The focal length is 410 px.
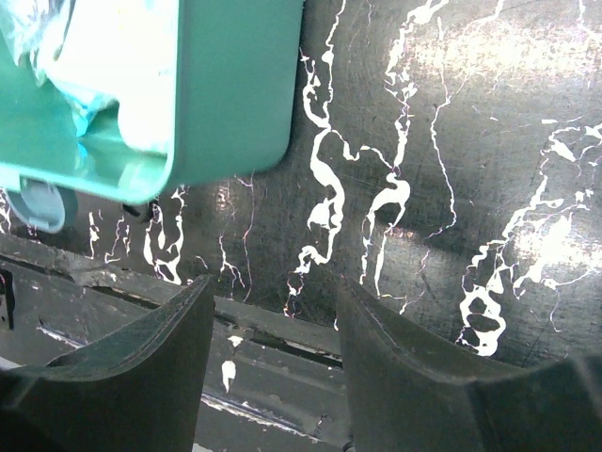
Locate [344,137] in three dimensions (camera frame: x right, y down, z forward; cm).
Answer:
(2.7, -5.4, 25.5)

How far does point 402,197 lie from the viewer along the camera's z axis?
0.249 m

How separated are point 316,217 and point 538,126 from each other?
0.134 meters

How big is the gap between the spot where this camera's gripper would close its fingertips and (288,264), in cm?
13.9

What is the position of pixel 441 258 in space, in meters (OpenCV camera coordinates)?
(0.083, 0.019, 0.247)

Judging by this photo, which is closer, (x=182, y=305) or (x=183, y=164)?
(x=182, y=305)

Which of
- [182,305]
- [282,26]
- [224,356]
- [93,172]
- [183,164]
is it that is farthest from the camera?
[224,356]

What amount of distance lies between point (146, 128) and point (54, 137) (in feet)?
0.302

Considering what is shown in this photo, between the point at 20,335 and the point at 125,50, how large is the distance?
0.376 metres

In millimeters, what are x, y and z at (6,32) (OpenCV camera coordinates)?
(-200, -131, 264)

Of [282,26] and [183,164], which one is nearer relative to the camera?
[183,164]

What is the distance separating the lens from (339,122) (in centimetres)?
25.4

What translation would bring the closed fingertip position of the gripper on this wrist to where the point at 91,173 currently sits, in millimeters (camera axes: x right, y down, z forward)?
(-95, -47, 50)

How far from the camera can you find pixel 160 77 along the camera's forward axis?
0.218 m

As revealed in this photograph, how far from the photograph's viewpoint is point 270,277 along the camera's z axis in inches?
11.65

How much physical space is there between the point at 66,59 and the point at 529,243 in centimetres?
29.5

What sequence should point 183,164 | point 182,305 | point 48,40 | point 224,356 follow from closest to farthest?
point 182,305, point 183,164, point 48,40, point 224,356

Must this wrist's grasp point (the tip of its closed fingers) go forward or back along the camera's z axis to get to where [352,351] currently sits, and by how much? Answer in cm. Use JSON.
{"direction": "back", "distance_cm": 3.2}

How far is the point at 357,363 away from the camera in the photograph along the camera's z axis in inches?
4.31

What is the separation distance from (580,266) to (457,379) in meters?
0.214

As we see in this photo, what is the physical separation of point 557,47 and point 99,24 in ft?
0.800

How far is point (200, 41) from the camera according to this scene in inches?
6.68

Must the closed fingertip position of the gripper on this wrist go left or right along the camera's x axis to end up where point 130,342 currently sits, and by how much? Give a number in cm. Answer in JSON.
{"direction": "left", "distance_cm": 2.6}

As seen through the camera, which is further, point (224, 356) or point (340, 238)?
point (224, 356)

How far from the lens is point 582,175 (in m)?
0.213

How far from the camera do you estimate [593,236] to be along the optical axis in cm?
21.6

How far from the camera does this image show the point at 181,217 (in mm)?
316
